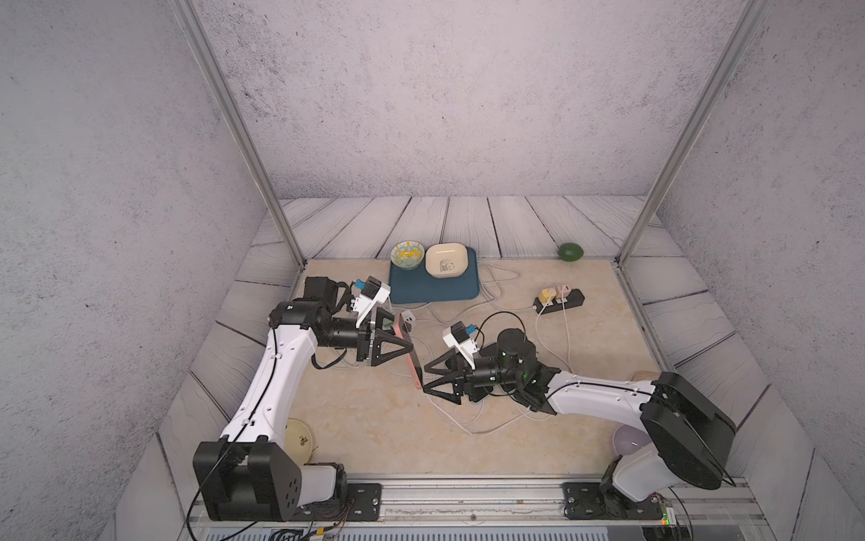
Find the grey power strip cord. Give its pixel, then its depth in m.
(516, 275), 1.187 m
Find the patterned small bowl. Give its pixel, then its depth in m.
(406, 255), 1.210 m
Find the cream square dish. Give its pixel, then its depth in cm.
(442, 260), 119.3 cm
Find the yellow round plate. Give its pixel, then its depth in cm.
(298, 440), 82.7 cm
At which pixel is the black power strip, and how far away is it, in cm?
(575, 297), 109.0 cm
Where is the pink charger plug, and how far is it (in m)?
(564, 290), 1.049 m
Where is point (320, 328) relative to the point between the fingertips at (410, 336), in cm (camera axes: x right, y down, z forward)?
-13.9, -2.9, -10.5
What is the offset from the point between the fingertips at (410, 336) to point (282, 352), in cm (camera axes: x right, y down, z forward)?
-16.9, -0.4, -17.4
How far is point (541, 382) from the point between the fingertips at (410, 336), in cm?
26.3
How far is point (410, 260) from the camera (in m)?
1.206
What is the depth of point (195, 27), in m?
0.726
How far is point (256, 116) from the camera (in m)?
0.889
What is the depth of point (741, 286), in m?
0.778
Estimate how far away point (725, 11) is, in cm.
72.9
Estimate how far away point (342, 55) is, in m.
0.789
